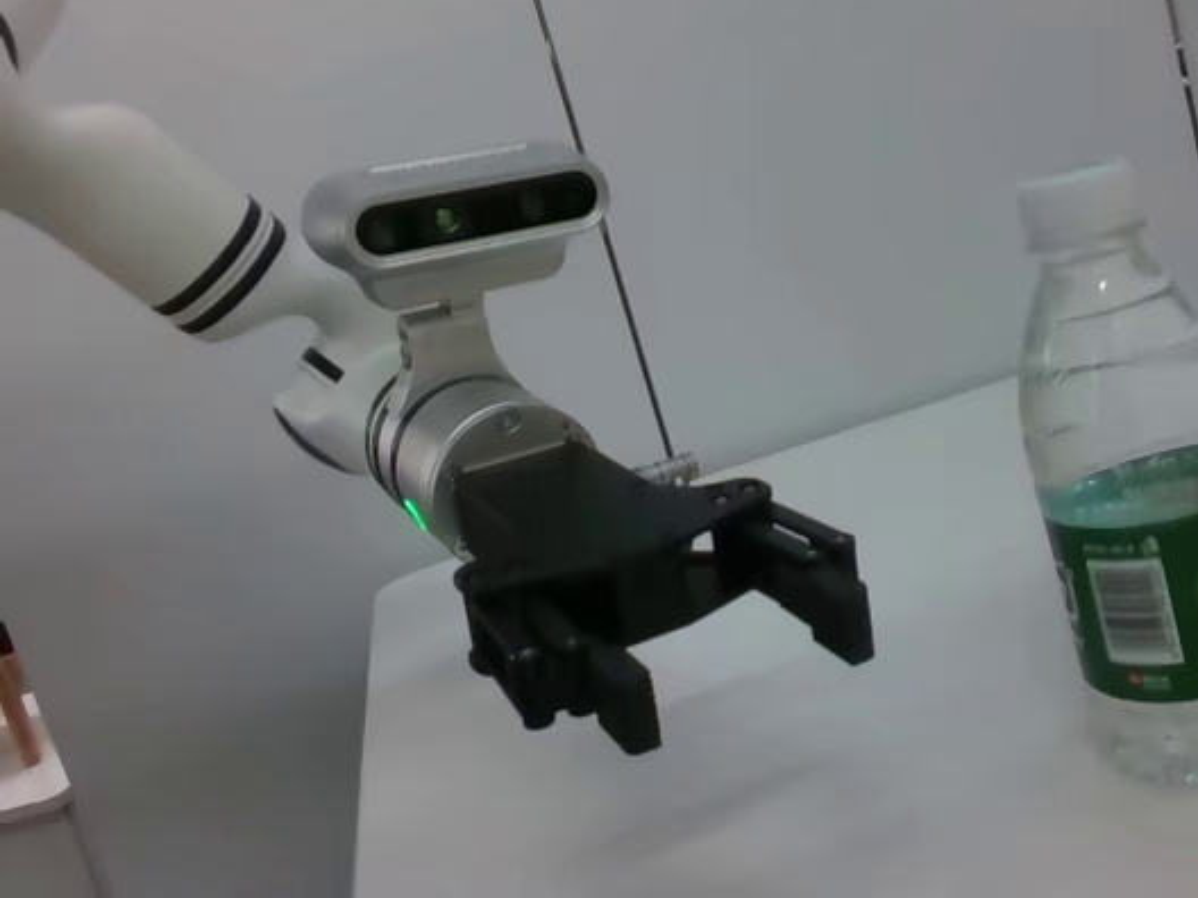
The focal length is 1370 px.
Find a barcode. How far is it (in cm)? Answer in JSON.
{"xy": [1131, 597], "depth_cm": 38.1}
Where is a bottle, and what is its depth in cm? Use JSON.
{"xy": [1126, 400], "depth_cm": 37.5}
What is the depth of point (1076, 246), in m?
0.376
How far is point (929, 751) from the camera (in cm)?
45.2
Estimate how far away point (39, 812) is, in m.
1.119
